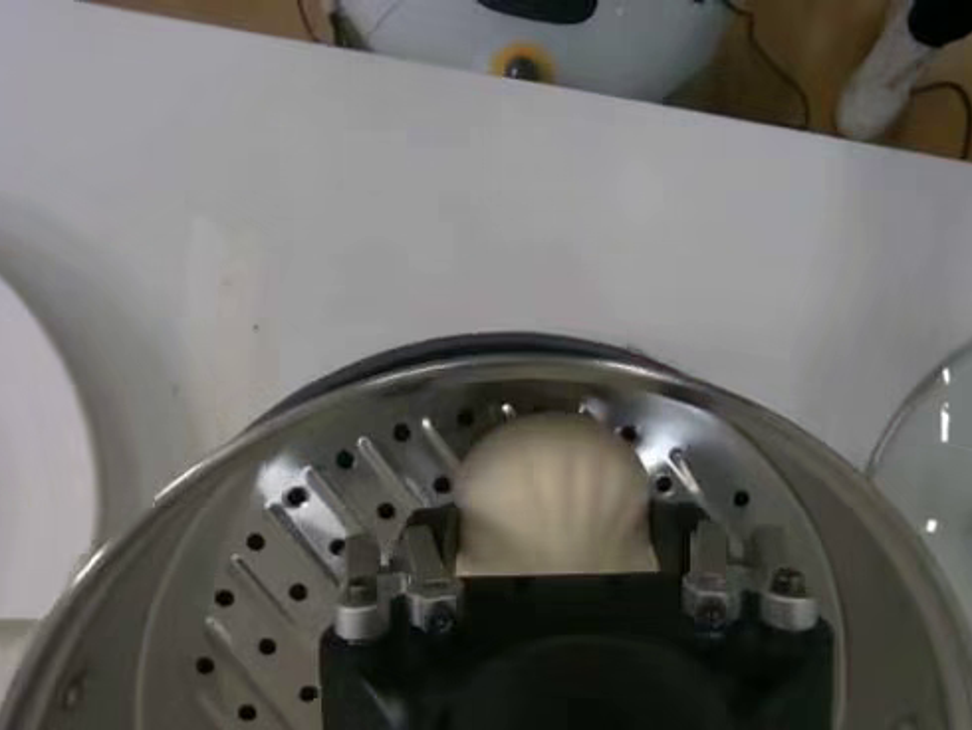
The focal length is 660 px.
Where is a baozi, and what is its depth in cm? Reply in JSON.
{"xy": [552, 492], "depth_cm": 23.4}
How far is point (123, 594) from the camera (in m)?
0.203
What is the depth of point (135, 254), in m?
0.364
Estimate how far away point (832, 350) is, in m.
0.418
